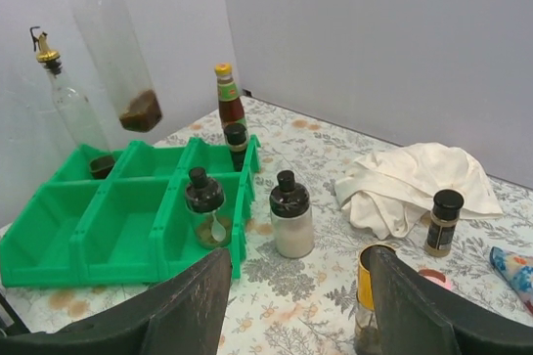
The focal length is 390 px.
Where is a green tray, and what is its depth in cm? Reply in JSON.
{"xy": [120, 228], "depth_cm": 67.2}
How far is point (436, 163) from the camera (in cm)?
66.7
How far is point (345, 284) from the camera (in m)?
0.567
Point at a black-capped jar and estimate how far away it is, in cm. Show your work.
Pixel: (449, 200)
Edge pixels: (431, 219), (455, 226)
Apparent span = √((455 - 431)² + (226 - 219)²) = 25 px
Physical span ≈ 3.4 cm
Depth = focal length · physical span / apparent span = 390 · 3.4 / 25 = 53.0 cm
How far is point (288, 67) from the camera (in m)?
0.949
